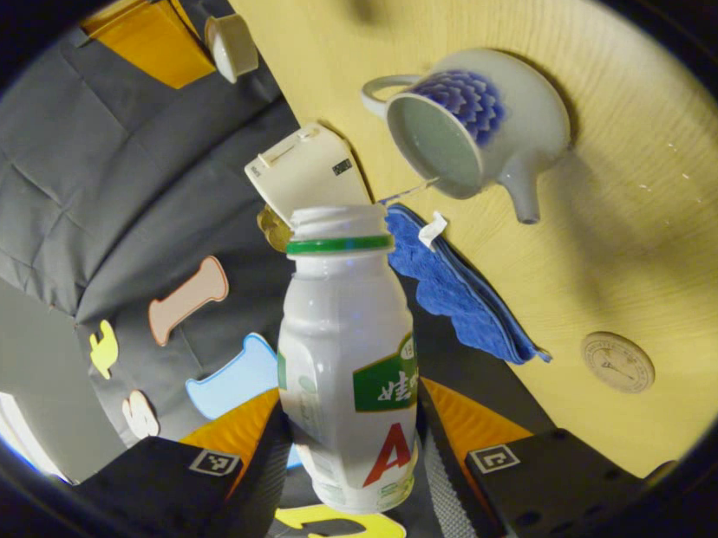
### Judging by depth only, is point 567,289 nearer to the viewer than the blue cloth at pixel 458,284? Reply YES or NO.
YES

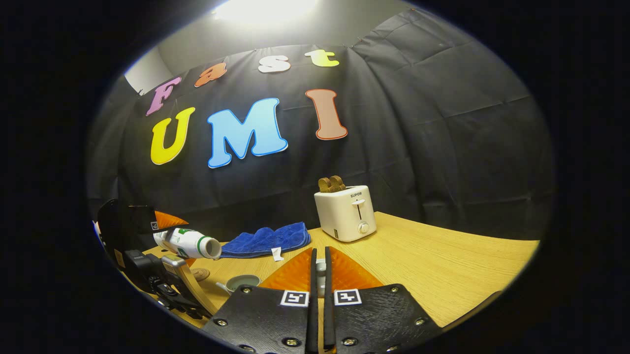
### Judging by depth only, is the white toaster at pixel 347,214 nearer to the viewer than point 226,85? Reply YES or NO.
YES

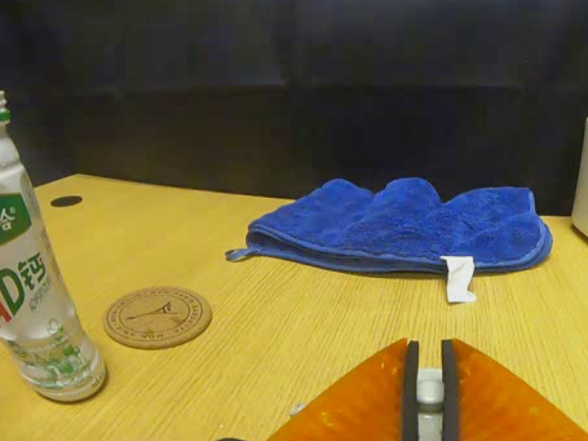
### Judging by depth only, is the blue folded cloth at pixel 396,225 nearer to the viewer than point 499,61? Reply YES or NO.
YES

